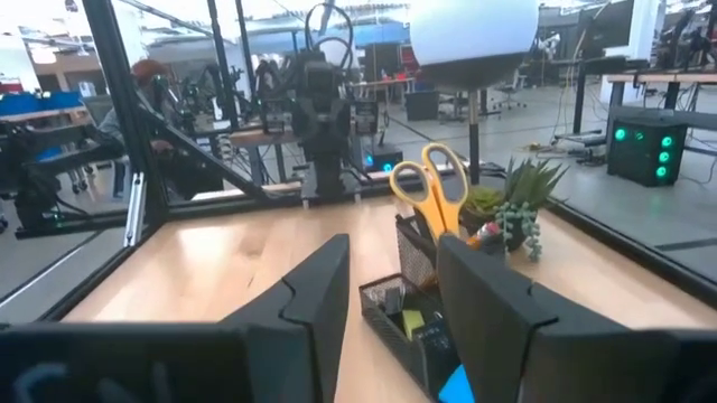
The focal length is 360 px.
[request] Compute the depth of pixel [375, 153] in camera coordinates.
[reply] 294.5 centimeters
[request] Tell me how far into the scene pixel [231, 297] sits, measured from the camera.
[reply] 45.7 centimeters
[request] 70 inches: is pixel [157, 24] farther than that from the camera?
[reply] Yes
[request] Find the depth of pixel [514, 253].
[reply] 48.5 centimeters
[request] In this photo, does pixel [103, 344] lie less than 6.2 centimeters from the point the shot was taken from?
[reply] Yes
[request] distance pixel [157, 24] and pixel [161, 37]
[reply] 11.0 centimeters
